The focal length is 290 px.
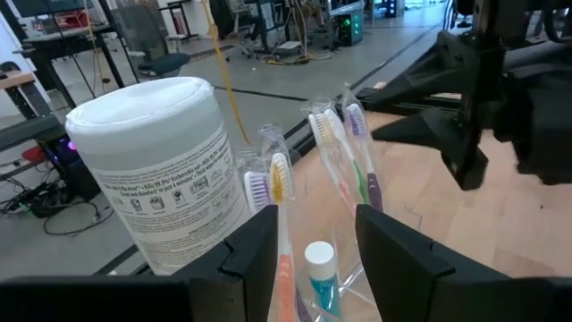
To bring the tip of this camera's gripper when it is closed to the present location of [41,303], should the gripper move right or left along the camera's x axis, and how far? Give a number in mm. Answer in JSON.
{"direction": "left", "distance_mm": 41}

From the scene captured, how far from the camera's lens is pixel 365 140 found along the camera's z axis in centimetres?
26.8

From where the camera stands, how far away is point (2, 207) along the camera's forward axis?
6.538ft

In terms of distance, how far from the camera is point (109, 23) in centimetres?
243.8

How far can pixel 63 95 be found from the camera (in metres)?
2.518

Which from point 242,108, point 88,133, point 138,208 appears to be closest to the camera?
point 88,133

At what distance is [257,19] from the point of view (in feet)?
14.258

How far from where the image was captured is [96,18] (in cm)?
244.4

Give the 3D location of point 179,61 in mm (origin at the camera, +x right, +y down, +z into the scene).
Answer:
(-1226, -1152, 3234)

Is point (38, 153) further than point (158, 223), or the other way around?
point (38, 153)

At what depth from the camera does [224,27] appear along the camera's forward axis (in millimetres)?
4603

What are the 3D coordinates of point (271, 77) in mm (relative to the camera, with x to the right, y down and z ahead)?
(-219, -1103, 3690)

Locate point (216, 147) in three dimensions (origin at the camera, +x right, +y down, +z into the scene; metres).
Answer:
(-0.054, -0.013, 0.217)

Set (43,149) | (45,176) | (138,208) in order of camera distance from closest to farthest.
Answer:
(138,208), (43,149), (45,176)

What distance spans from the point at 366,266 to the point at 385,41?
4.854 meters

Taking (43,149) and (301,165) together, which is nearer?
(301,165)

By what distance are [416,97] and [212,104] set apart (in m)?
0.156

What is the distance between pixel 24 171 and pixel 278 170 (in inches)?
104.59

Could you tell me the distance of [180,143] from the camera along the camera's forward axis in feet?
0.623

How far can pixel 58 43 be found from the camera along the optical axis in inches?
93.68

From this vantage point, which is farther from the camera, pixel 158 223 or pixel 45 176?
pixel 45 176

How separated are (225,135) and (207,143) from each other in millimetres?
29

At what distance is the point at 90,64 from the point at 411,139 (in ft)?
10.732

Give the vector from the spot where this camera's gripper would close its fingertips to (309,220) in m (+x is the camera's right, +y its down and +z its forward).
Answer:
(0.017, 0.054, 0.266)

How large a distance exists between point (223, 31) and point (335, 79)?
95.12 inches

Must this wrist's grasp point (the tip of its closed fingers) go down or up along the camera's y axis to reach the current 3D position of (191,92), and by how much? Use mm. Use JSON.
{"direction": "up", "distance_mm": 69}

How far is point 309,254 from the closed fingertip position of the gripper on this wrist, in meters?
0.117
